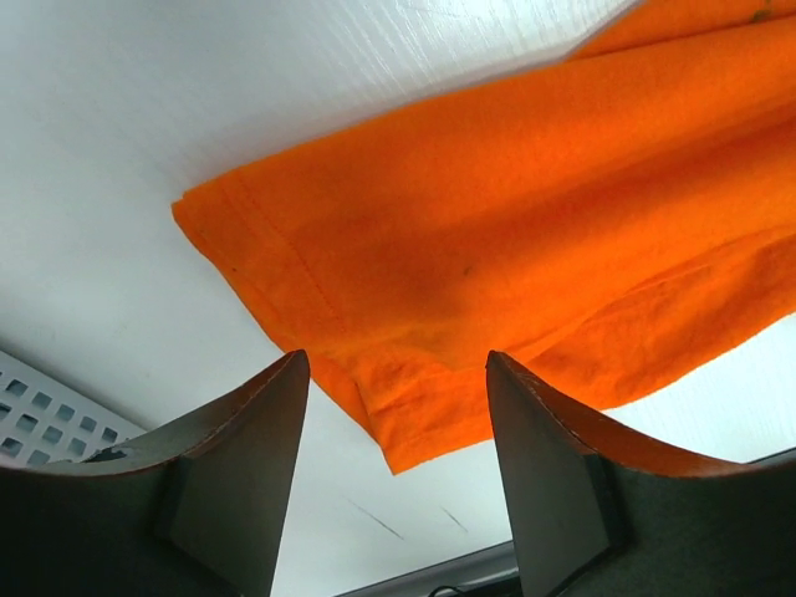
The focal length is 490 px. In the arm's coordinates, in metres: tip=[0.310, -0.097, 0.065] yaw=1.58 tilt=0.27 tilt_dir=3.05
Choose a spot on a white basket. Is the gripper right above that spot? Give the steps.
White basket: pixel (51, 423)
Spot straight below the gripper: (394, 300)
Gap right in the image ≈ -0.141 m
Gap up in the image ≈ -0.052 m
Image right, in the arm's axes = (cos(yaw), sin(yaw)) = (cos(1.58), sin(1.58)) = (-0.009, 1.000)
Image up, in the arm's axes = (-sin(yaw), cos(yaw)) = (-1.000, -0.009)
Move = gap right × image right + gap up × image up = -0.141 × (-0.009, 1.000) + (-0.052) × (-1.000, -0.009) = (0.053, -0.141) m
Goal = tip + move = (0.310, -0.097) + (0.053, -0.141) = (0.363, -0.238) m
Distance to move = √(0.053² + (-0.141)²) = 0.151 m
Lined up (within 0.02 m)? 0.151 ≥ 0.02, so no
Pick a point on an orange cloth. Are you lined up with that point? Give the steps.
Orange cloth: pixel (585, 217)
Spot straight below the gripper: (394, 300)
Gap right in the image ≈ 0.063 m
Gap up in the image ≈ 0.031 m
Image right, in the arm's axes = (cos(yaw), sin(yaw)) = (cos(1.58), sin(1.58)) = (-0.009, 1.000)
Image up, in the arm's axes = (-sin(yaw), cos(yaw)) = (-1.000, -0.009)
Move = gap right × image right + gap up × image up = 0.063 × (-0.009, 1.000) + 0.031 × (-1.000, -0.009) = (-0.032, 0.063) m
Goal = tip + move = (0.310, -0.097) + (-0.032, 0.063) = (0.278, -0.034) m
Distance to move = √((-0.032)² + 0.063²) = 0.071 m
Lined up (within 0.02 m)? 0.071 ≥ 0.02, so no
